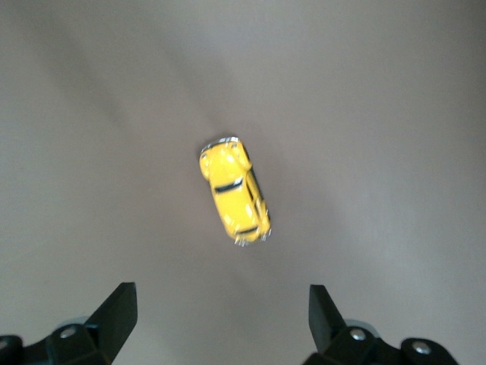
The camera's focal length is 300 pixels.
You point straight at the yellow beetle car after moving 0.1 inches to the right and 1.5 inches up.
Ignoring sideways offset, the yellow beetle car is ahead of the fingertips along the gripper's pointing direction by 4.7 inches.
